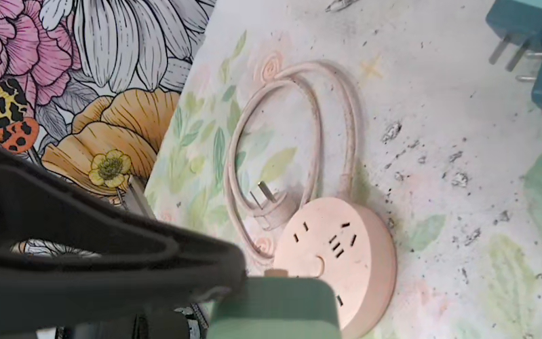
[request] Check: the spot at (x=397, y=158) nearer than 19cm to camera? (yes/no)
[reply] No
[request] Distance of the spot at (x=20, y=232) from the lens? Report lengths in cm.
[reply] Approximately 11.1cm
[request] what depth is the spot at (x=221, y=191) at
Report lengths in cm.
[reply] Approximately 51.5cm
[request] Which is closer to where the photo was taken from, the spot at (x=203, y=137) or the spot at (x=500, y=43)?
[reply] The spot at (x=500, y=43)
